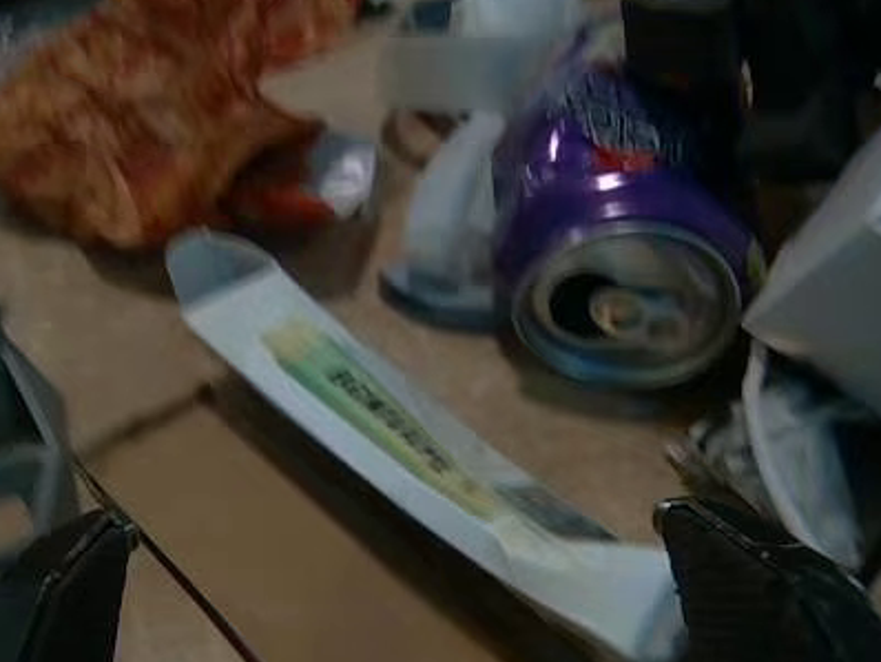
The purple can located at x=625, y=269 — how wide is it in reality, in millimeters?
81 mm
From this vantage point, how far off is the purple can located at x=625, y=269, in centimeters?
21.5 cm
